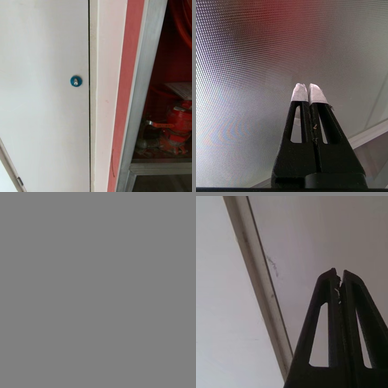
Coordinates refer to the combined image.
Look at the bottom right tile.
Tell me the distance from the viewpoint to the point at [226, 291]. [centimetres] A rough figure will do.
68
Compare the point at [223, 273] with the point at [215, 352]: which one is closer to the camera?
point at [223, 273]
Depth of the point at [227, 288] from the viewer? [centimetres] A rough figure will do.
67
